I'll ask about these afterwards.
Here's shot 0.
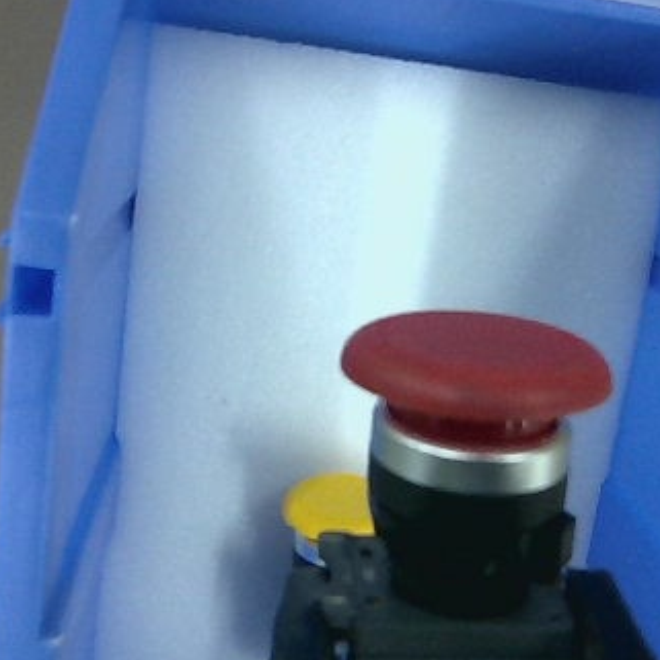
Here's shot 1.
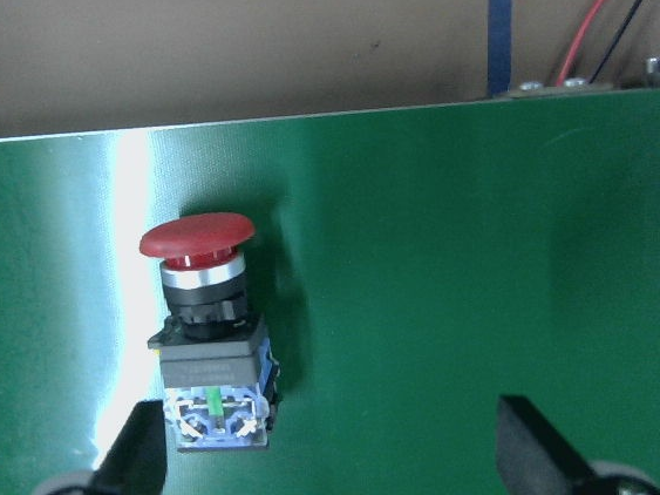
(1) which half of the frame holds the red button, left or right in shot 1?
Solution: Left
